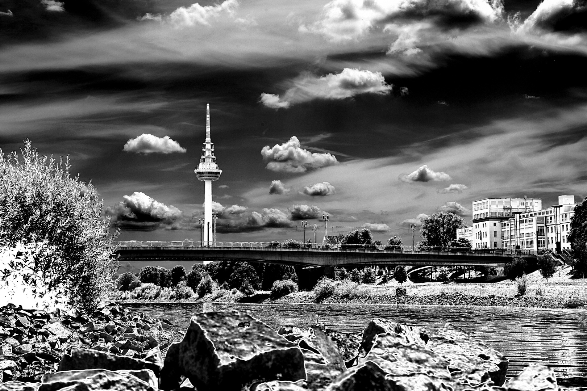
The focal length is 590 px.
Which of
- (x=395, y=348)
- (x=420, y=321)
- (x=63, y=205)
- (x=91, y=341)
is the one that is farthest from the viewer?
(x=420, y=321)

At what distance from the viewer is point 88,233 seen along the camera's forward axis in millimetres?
36375

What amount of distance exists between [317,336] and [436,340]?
336cm

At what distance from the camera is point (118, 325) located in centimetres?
3186

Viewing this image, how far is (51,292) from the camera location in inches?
1264

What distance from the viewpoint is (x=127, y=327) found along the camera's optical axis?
30812mm

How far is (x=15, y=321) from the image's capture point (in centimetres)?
2386

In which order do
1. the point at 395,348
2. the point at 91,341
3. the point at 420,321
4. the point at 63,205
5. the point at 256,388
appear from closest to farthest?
the point at 256,388
the point at 395,348
the point at 91,341
the point at 63,205
the point at 420,321

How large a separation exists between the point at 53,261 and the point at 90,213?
5288 mm

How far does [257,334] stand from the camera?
36.0ft

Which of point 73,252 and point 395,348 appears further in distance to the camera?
point 73,252

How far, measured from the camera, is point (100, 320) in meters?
32.3

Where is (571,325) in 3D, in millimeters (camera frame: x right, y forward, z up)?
(22265, 47625, -10413)

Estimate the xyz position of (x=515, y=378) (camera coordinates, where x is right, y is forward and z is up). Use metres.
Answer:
(4.17, 11.17, -3.44)

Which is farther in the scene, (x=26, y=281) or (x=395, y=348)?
(x=26, y=281)

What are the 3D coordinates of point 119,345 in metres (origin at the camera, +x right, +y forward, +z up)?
(-6.02, 20.58, -5.20)

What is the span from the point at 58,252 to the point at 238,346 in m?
26.5

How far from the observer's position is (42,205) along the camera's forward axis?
1367 inches

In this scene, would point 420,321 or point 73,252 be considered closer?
point 73,252

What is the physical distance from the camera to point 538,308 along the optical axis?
76.6 meters

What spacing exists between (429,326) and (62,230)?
86.1 feet

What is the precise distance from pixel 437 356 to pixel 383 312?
6025cm

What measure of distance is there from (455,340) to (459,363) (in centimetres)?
124
